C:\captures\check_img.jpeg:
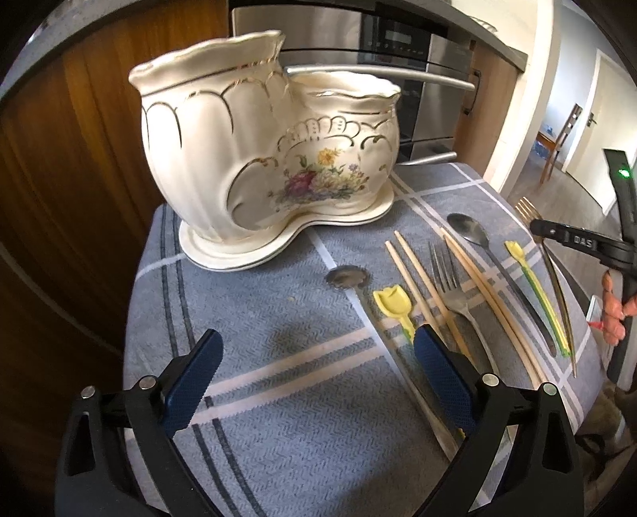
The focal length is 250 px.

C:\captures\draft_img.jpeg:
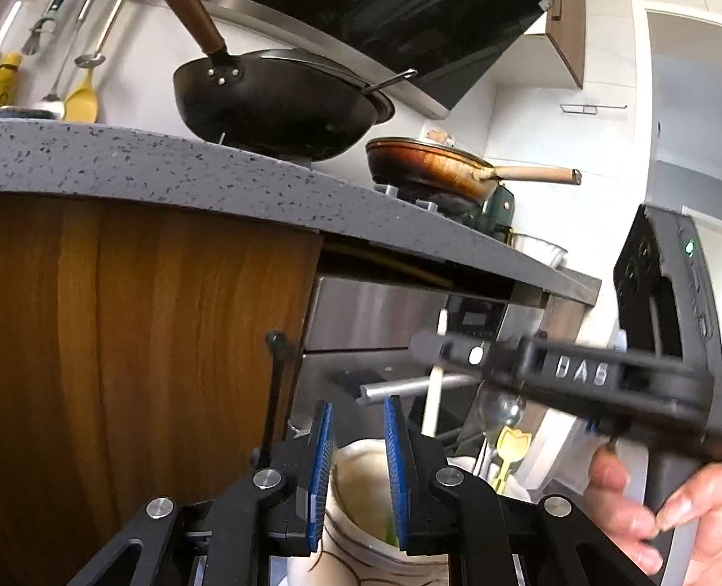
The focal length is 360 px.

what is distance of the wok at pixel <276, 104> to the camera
about 412 mm
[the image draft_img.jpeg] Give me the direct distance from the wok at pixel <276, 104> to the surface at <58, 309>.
about 360 mm
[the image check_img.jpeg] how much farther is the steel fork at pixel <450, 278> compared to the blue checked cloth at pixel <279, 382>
about 47 mm
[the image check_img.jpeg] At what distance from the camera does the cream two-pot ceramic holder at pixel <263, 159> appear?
about 109 mm
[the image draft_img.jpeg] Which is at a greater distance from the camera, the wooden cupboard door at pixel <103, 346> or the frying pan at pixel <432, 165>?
the frying pan
